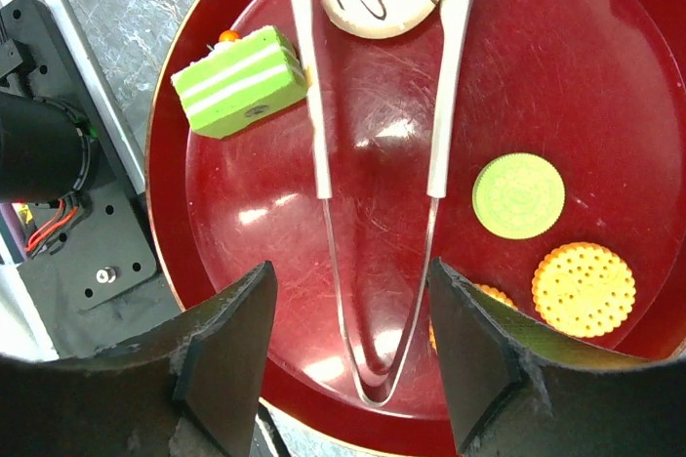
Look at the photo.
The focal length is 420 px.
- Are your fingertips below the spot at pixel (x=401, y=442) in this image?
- No.
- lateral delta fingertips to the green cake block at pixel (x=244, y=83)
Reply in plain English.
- Probably 5.7cm left.
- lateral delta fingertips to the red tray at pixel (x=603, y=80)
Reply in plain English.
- Probably 12.8cm right.
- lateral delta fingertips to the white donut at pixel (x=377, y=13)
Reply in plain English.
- Probably 1.2cm right.
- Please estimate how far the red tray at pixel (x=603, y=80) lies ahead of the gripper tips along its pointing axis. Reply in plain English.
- That'd be 11.0cm.
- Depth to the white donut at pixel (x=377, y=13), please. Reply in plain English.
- About 21.2cm.
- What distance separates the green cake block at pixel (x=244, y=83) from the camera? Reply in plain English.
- About 22.1cm.
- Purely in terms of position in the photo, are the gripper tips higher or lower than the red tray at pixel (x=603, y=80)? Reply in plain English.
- The gripper tips are lower in the photo.
